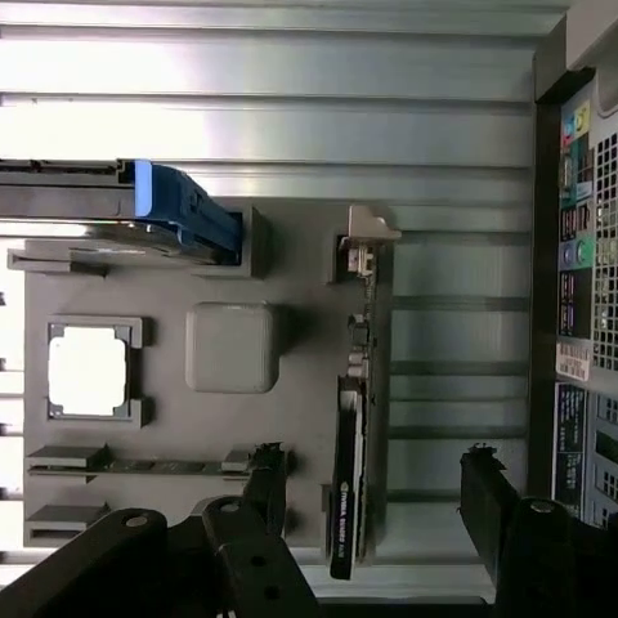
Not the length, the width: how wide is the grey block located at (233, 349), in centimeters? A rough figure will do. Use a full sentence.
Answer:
From the image, the width of the grey block located at (233, 349) is estimated at 3 centimeters.
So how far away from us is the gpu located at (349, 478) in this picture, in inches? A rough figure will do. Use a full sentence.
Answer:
In this image, the depth of the gpu located at (349, 478) is roughly 9 inches.
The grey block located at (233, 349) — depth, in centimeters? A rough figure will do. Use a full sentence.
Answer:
In camera coordinates, the grey block located at (233, 349) has a depth of 16 centimeters.
